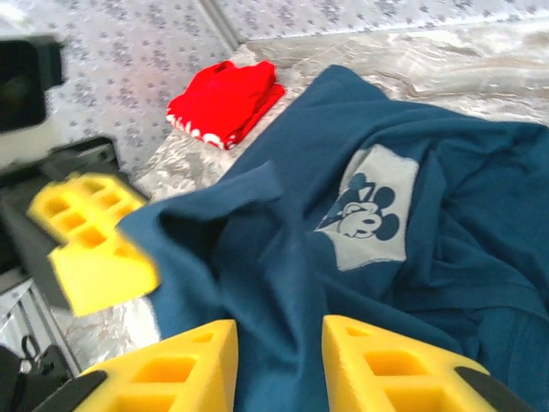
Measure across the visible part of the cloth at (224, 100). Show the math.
True span ~ 18.8 cm
Opposite edges: (192, 136), (261, 62)
Span in the image = sqrt((261 - 192)**2 + (136 - 62)**2) = 101 px
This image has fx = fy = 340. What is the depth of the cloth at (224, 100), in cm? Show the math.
Depth = focal length * true span / span in the image = 340 * 18.8 / 101 = 63.3 cm
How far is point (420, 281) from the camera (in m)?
0.304
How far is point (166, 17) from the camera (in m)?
0.736
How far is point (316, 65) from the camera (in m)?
0.608
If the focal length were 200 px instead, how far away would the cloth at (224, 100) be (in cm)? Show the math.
Depth = focal length * true span / span in the image = 200 * 18.8 / 101 = 37.2 cm
